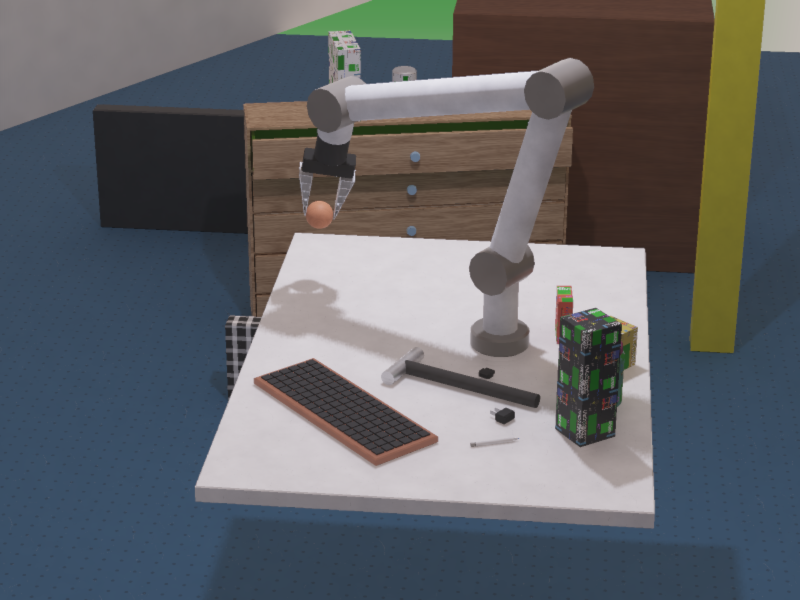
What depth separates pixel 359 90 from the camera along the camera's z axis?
3332mm

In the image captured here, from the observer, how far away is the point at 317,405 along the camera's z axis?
316.4cm

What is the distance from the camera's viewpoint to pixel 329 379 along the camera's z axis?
3247 millimetres

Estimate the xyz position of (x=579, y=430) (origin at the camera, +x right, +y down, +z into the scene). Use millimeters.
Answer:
(296, 215, 3058)

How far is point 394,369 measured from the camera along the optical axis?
3264 mm

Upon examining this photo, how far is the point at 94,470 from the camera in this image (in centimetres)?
453.2

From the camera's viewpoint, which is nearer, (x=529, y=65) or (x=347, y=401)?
(x=347, y=401)

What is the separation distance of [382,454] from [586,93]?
699 mm

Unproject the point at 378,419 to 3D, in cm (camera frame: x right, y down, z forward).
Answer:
(-3.6, 20.1, 311.8)

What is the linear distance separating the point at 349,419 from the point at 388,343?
0.325 meters

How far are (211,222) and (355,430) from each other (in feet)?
9.332

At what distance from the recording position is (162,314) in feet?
17.463

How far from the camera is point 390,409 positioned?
3.150 meters

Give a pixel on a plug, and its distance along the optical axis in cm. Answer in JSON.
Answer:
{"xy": [503, 415], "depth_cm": 313.2}

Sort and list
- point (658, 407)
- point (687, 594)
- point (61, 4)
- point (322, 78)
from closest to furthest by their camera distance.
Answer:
1. point (687, 594)
2. point (658, 407)
3. point (61, 4)
4. point (322, 78)

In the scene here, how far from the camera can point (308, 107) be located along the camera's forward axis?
3.376 m

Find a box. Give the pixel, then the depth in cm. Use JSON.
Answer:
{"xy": [588, 376], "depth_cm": 301.7}

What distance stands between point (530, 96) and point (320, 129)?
0.448m

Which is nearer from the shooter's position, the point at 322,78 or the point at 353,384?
the point at 353,384
